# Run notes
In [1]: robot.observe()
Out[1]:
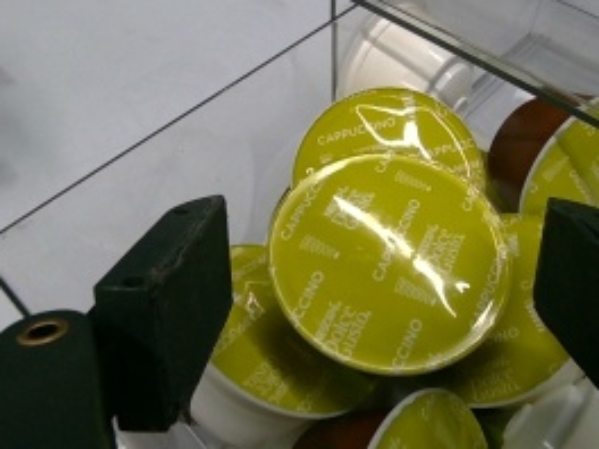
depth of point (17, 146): 27.1 cm
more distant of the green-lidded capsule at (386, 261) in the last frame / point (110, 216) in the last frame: point (110, 216) in the last frame
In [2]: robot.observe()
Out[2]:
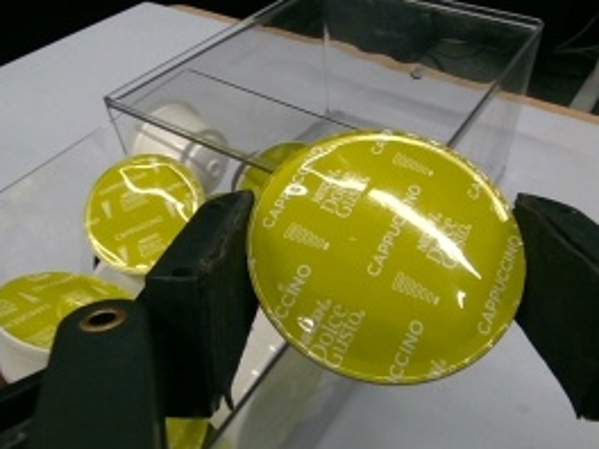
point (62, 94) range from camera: 46.5 cm
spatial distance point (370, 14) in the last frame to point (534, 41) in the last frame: 11.4 cm
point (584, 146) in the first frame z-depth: 13.0 cm
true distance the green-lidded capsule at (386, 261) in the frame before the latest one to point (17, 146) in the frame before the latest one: 24.1 cm
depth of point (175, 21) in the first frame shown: 33.1 cm
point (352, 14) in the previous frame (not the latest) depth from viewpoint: 15.2 cm
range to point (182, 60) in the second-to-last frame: 30.8 cm
